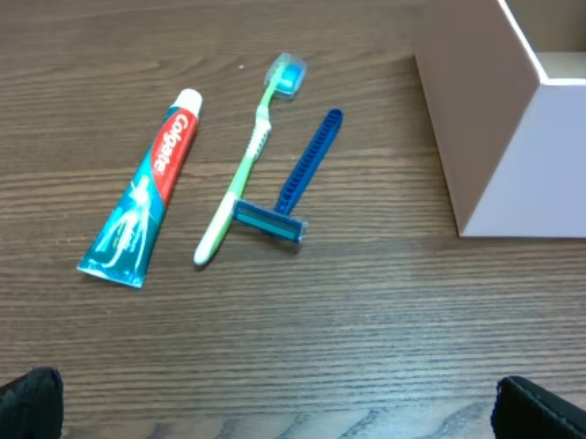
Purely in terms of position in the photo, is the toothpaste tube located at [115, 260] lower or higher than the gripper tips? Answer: The toothpaste tube located at [115, 260] is higher in the photo.
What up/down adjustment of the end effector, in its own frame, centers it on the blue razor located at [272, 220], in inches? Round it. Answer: Move 1 in down.
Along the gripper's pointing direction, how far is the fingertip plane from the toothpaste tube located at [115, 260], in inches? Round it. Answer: Roughly 5 in ahead of the tips.
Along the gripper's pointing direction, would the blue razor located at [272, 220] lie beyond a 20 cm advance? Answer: no
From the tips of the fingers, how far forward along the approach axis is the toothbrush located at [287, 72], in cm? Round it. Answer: Around 28 cm forward.
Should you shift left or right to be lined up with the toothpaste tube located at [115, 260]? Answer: Left, that's it.
